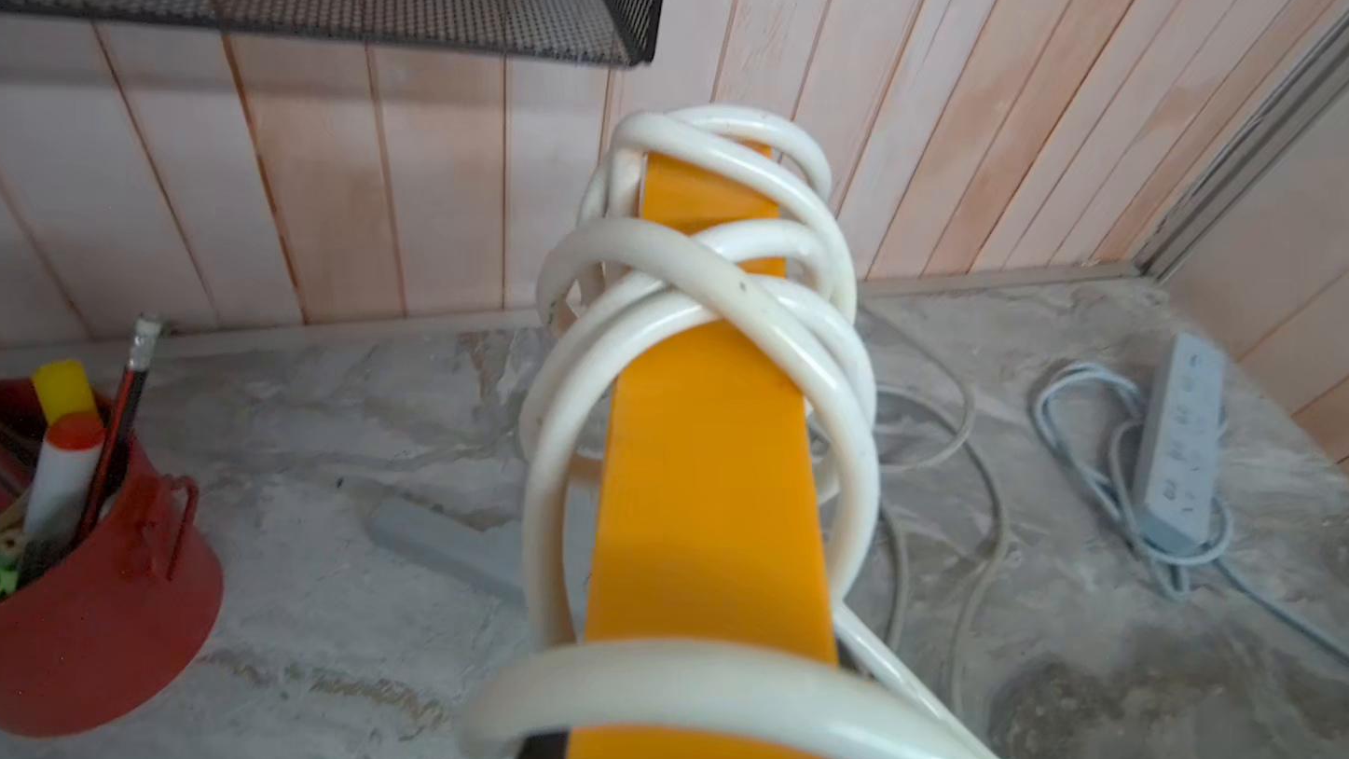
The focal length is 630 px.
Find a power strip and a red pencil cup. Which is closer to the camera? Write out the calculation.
Power strip: at (1179, 443), depth ≈ 48.3 cm
Red pencil cup: at (73, 653), depth ≈ 23.3 cm
Comparison: 23.3 < 48.3
Closer: red pencil cup
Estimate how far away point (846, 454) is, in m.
0.099
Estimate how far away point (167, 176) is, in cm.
32.3
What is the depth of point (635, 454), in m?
0.089
